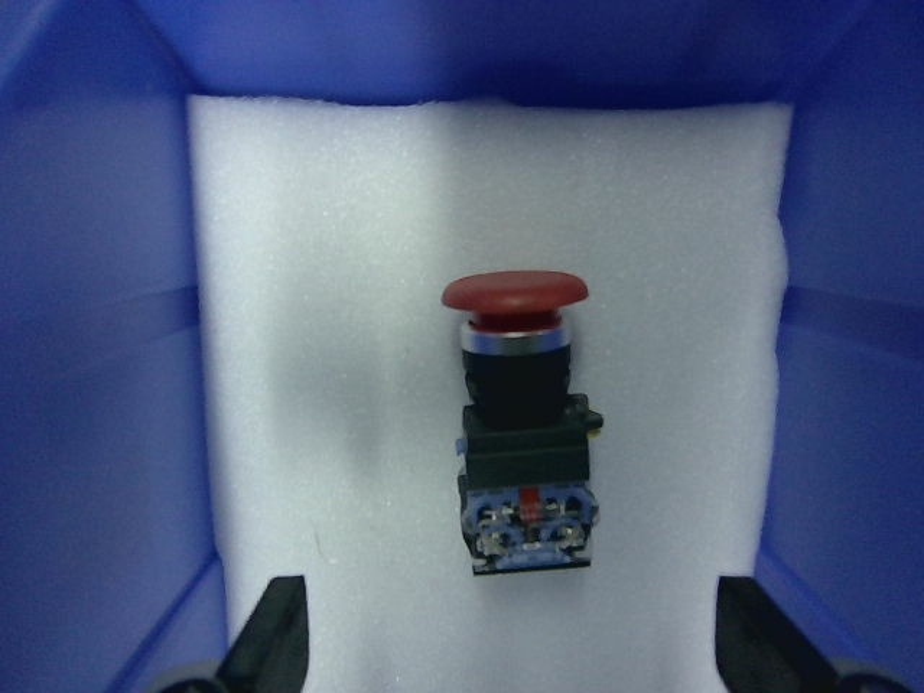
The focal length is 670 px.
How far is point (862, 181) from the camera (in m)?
0.159
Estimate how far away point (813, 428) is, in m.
0.182
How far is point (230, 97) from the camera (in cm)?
18.7
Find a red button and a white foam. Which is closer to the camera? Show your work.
Red button: pixel (506, 302), depth ≈ 16.3 cm
White foam: pixel (341, 215), depth ≈ 19.3 cm
Depths: 16.3 < 19.3
Closer: red button
